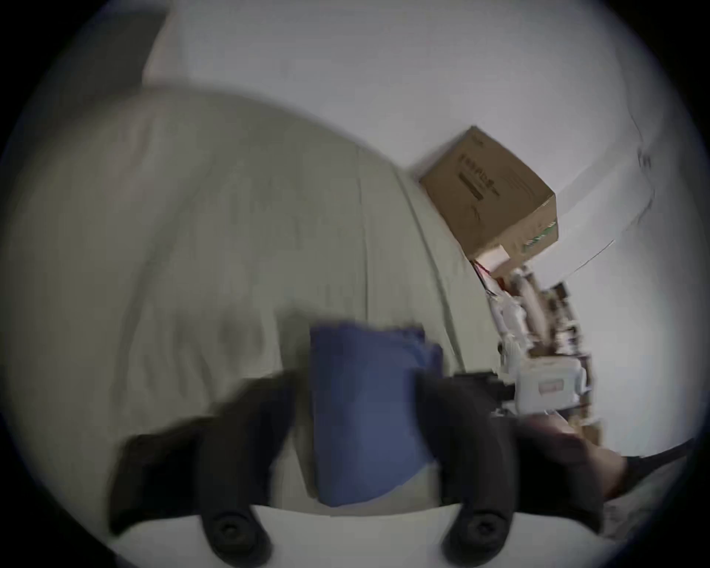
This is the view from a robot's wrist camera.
How far is pixel x=484, y=132 beyond pixel x=297, y=269 as seen from the camera in centimeters? Format: JSON
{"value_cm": 55.4}
how far between pixel x=179, y=379 and pixel x=288, y=466
I need it in centimeters. Format: JSON
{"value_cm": 9.8}
how much behind pixel x=288, y=466 is pixel x=271, y=164
I need it in centimeters. Format: JSON
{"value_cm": 20.0}
Using depth, how far is pixel x=484, y=132 from pixel x=297, y=269 in centimeters? Format: JSON
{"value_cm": 122.0}
How far does pixel x=257, y=159 lie from the point of view of this shot in centimeters? Format: JSON
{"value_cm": 29.4}
